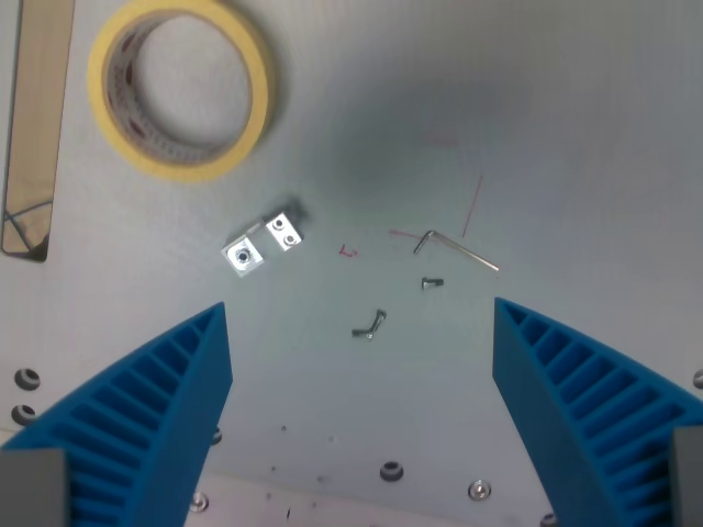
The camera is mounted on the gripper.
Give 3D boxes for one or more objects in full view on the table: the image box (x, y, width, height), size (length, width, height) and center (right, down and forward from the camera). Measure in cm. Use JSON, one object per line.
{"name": "silver metal bracket", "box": [222, 213, 80, 64], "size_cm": [5.0, 2.3, 2.9], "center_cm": [-5.7, -1.4, 43.3]}

